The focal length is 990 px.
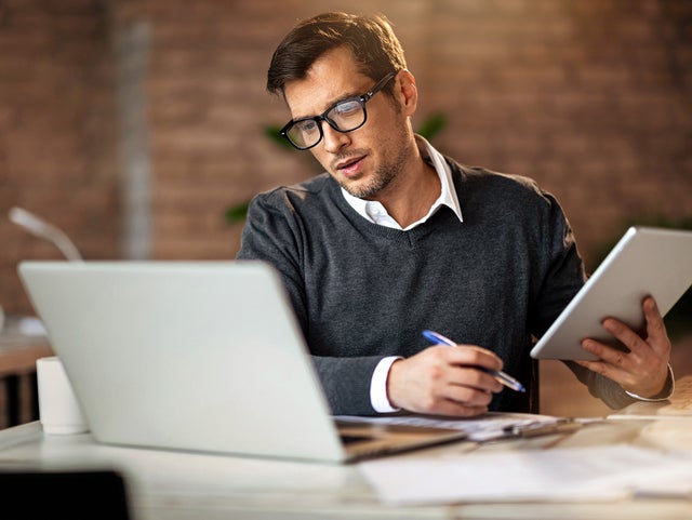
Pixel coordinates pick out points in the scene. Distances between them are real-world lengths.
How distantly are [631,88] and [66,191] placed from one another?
95.3 inches

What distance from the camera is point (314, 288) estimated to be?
174 cm

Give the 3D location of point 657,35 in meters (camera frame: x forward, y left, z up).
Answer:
(4.12, -1.29, 0.93)

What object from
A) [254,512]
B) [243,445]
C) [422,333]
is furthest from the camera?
[422,333]

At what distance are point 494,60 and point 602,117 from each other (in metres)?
0.50

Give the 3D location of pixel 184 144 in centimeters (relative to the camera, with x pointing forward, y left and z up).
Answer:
(400, 65, 47)

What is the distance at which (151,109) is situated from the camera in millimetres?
4000

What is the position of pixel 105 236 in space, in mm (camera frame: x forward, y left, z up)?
(4285, 1037, 103)

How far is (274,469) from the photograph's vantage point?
3.49ft

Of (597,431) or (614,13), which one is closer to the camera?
(597,431)

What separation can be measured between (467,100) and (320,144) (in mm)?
2445

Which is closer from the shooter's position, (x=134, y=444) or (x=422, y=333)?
(x=134, y=444)

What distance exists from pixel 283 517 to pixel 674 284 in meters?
0.81

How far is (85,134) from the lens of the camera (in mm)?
4301

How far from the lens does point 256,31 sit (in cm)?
400

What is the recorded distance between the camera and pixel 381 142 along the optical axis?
5.89 feet

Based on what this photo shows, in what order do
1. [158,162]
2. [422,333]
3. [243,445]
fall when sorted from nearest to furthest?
[243,445] → [422,333] → [158,162]

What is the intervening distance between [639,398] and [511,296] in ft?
1.18

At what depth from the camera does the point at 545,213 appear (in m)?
1.88

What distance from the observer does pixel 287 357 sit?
1.00 m

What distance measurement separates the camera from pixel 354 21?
1.84m

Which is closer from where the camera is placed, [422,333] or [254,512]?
[254,512]

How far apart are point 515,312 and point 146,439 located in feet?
2.76
